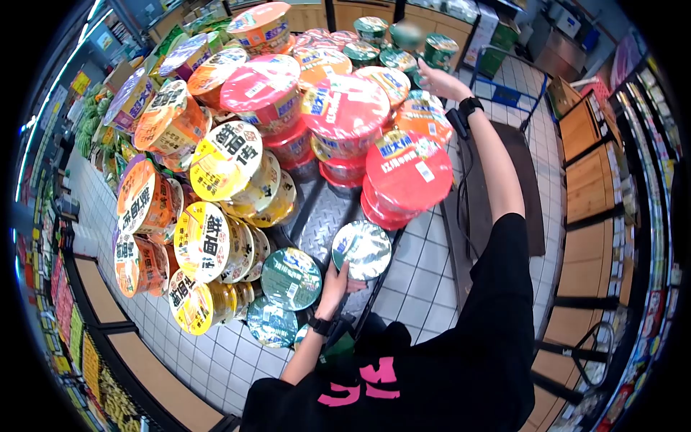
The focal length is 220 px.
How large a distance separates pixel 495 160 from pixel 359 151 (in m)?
0.240

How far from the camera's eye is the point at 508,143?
1511mm

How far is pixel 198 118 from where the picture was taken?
0.314 metres

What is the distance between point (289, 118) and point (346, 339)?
502 mm

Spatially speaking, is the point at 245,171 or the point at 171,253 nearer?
the point at 245,171

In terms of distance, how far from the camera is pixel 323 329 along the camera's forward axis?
1.400 feet

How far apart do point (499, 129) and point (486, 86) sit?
64.4 cm

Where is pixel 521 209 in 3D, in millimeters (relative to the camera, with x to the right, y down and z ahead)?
(271, -6, 276)

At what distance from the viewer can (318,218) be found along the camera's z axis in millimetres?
619

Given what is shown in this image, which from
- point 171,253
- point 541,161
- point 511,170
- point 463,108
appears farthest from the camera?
point 541,161

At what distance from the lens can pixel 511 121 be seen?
1708mm

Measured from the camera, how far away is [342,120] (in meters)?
0.331

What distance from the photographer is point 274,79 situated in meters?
0.309

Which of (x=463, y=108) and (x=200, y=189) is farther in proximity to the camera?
(x=463, y=108)

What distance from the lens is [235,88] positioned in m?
0.301

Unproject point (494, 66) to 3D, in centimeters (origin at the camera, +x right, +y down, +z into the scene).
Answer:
(150.6, -153.8, 157.3)

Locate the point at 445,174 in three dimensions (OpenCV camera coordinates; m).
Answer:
(0.161, -0.064, 0.346)

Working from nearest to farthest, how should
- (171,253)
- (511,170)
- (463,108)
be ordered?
(511,170) → (463,108) → (171,253)

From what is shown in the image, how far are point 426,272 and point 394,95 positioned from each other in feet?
4.268

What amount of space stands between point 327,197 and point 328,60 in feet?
1.235

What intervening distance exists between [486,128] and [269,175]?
41.0cm

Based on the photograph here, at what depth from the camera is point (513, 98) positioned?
1207 millimetres

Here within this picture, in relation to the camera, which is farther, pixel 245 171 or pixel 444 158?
pixel 444 158
